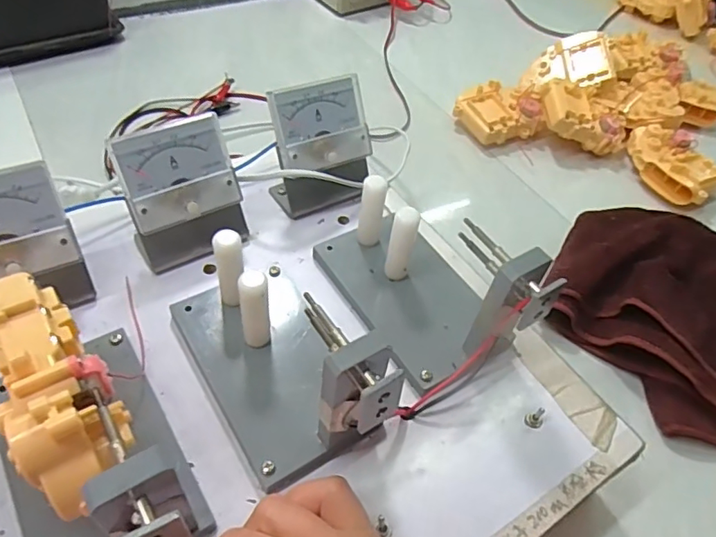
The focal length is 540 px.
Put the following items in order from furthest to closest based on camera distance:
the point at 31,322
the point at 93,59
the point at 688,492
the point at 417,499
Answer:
the point at 93,59 > the point at 688,492 > the point at 417,499 > the point at 31,322

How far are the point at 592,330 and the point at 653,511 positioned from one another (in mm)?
130

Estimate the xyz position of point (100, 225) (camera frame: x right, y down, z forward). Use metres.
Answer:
(-0.165, -0.027, 0.345)

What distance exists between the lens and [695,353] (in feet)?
1.212

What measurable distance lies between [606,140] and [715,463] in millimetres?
319

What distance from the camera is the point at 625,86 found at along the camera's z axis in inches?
24.34

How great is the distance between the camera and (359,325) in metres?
0.320

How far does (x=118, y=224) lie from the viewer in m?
0.354

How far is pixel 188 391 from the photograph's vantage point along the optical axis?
0.283 m

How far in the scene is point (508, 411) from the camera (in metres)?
0.296

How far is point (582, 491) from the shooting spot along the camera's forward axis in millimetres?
269

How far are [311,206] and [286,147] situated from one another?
0.156 feet

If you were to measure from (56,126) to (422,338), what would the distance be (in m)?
0.428

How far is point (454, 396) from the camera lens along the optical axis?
29.6 centimetres

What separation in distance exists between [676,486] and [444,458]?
0.182m

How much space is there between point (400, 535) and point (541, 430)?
0.318 feet

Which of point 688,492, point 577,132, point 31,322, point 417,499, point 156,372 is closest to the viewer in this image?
point 31,322

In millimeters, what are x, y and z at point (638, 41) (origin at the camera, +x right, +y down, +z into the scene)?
(353, -286, 680)

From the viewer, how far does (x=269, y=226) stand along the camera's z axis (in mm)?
371

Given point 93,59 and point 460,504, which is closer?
point 460,504

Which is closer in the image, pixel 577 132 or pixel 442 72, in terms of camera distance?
pixel 577 132

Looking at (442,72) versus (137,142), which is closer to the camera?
(137,142)

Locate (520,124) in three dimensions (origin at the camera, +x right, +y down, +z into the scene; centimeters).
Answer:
(16.7, -14.7, 55.3)
